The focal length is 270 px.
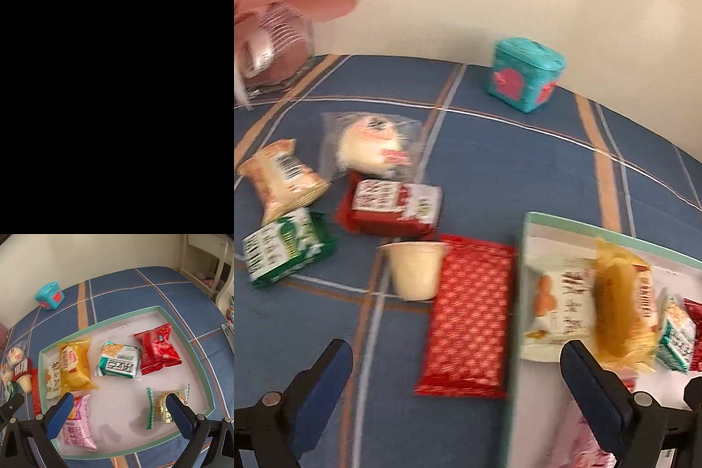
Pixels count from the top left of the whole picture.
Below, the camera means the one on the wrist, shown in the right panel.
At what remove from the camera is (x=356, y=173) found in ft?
0.69

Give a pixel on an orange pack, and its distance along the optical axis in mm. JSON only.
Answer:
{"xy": [283, 181], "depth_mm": 180}

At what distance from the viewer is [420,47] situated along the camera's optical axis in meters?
0.37

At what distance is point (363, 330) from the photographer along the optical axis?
0.17 metres

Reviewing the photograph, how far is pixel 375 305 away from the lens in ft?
0.59

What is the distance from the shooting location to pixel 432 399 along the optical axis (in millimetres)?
154

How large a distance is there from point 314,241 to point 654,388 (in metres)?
0.32

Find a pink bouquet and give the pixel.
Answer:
(234, 17)

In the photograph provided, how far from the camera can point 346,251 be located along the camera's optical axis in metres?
0.20

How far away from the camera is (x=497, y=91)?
1.083 feet

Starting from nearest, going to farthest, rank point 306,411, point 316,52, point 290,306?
point 306,411 < point 290,306 < point 316,52

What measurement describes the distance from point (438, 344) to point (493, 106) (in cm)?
28.9

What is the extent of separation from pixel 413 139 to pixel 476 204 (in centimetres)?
8.4

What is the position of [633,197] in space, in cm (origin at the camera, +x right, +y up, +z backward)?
(20.4, 5.1, -29.0)

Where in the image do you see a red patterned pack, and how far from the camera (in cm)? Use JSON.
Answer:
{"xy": [469, 313], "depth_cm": 18.0}

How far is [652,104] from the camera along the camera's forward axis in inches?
14.76

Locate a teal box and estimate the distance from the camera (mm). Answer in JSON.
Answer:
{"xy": [525, 75], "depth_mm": 287}

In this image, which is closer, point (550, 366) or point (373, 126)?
point (550, 366)

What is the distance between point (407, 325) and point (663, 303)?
0.734 ft

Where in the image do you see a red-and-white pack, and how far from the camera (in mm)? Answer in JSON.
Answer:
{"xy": [389, 206], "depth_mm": 197}

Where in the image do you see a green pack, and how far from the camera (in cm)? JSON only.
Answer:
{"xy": [288, 247], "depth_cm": 16.5}

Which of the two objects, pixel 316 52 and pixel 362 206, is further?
pixel 316 52

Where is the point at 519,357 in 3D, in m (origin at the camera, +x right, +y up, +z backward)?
(0.033, -0.075, -0.153)
